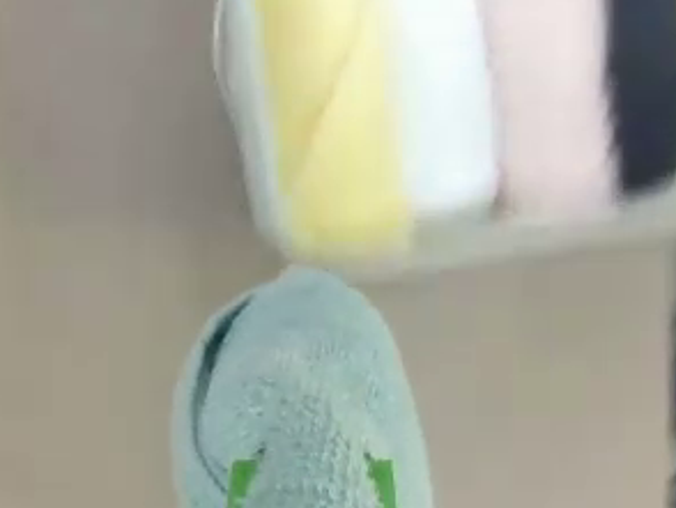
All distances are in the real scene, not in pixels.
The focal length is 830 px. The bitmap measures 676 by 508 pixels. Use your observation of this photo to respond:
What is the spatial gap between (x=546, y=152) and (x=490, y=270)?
0.399 ft

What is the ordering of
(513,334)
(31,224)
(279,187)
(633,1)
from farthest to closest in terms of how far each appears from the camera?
(513,334)
(31,224)
(633,1)
(279,187)

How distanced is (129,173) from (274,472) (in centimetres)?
41.8

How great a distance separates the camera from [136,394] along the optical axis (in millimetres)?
541

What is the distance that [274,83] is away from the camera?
1.388 feet

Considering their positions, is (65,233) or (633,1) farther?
(65,233)

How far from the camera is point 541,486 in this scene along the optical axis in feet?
1.999

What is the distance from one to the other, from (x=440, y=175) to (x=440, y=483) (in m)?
0.246

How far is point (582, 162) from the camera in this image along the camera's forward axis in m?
0.472

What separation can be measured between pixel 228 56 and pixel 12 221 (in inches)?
6.90

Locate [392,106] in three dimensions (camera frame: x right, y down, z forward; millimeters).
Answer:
(30, -81, 453)

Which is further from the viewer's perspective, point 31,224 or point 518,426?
point 518,426

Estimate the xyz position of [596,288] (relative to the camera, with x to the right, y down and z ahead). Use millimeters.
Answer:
(189, 24, 589)

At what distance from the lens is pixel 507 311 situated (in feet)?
1.897

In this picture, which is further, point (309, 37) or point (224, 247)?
point (224, 247)

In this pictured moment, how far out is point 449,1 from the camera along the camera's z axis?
45.6 cm

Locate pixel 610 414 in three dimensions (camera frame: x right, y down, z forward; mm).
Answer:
(211, 122, 610)

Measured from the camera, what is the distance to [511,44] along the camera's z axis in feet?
1.509

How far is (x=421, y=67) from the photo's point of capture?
0.458 meters

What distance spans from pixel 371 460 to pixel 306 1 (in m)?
0.329

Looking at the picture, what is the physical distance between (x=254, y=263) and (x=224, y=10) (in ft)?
0.546

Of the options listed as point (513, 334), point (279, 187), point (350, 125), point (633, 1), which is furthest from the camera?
point (513, 334)

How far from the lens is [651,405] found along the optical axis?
61.6cm
